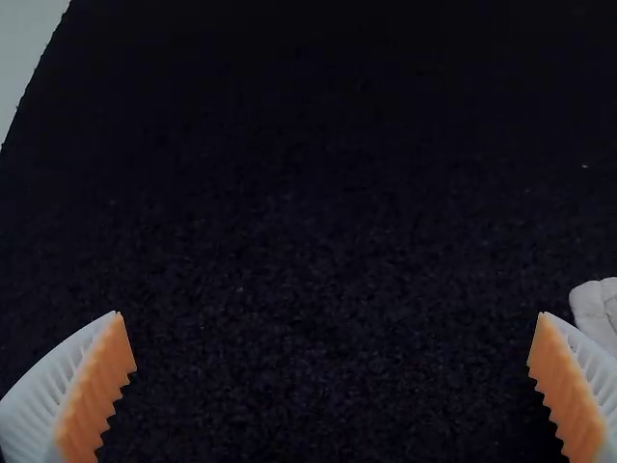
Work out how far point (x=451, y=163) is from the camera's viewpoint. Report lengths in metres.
I'd estimate 0.236 meters.

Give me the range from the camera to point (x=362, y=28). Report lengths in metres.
Somewhere near 0.299 meters.

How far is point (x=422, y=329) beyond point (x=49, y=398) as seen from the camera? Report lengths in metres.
Depth difference is 0.112 meters.

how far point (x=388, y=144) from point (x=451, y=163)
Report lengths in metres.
Straight line: 0.031 meters.

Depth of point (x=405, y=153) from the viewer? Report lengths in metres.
I'd say 0.240 meters.

